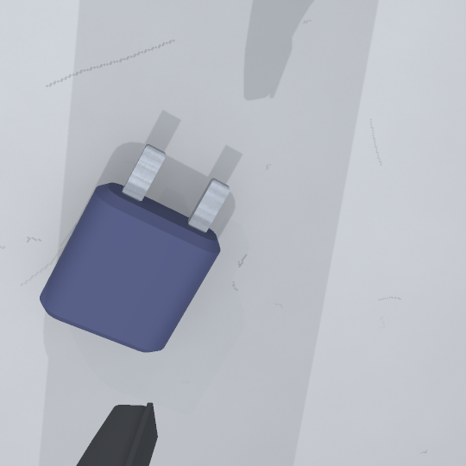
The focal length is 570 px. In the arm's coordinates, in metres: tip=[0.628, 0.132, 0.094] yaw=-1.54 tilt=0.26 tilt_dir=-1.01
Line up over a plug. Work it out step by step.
Plug: pixel (134, 261)
Going straight down, the gripper lands at: (297, 262)
Error right in the image ≈ -0.054 m
Error up in the image ≈ 0.013 m
Image right, in the arm's axes = (cos(yaw), sin(yaw)) = (cos(-1.54), sin(-1.54)) = (0.031, -1.000)
Image up, in the arm's axes = (-sin(yaw), cos(yaw)) = (1.000, 0.031)
Move = error right × image right + error up × image up = -0.054 × (0.031, -1.000) + 0.013 × (1.000, 0.031) = (0.011, 0.054) m
Goal = tip + move = (0.628, 0.132) + (0.011, 0.054) = (0.639, 0.186) m
Distance to move = √(0.011² + 0.054²) = 0.055 m
Lined up before the move (within 0.02 m)? 0.055 ≥ 0.02, so no
